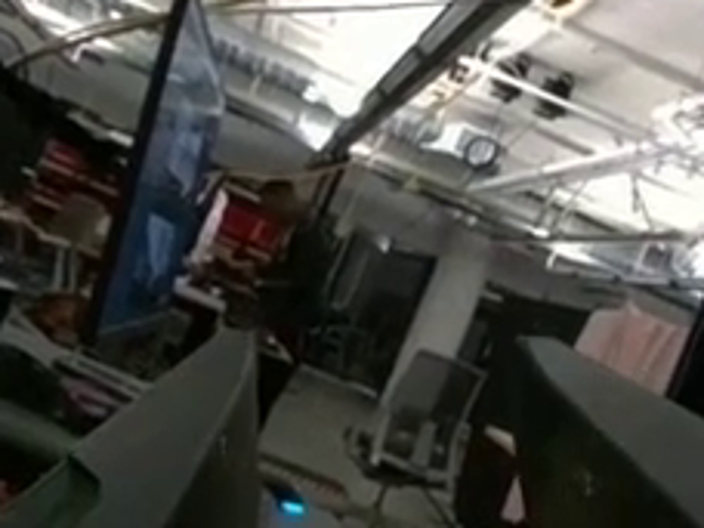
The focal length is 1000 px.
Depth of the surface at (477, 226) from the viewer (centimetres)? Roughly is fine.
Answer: It's 566 cm away.
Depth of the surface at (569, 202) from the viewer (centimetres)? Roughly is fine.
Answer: It's 558 cm away.
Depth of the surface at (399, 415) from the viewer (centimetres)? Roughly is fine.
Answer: It's 534 cm away.
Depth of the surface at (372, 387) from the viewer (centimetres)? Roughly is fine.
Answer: It's 558 cm away.
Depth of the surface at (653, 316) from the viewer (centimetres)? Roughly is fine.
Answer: It's 521 cm away.
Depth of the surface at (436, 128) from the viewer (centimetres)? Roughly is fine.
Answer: It's 557 cm away.
